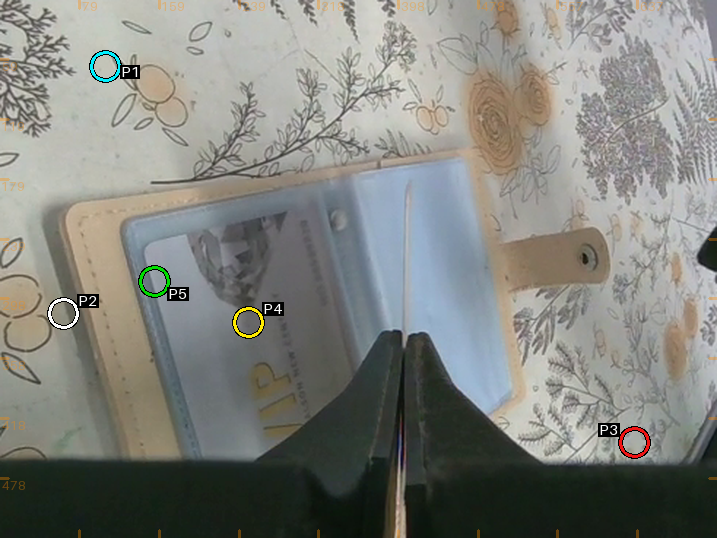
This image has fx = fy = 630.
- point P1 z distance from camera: 15cm
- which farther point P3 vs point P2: point P3
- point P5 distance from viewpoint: 16cm
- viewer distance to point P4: 17cm
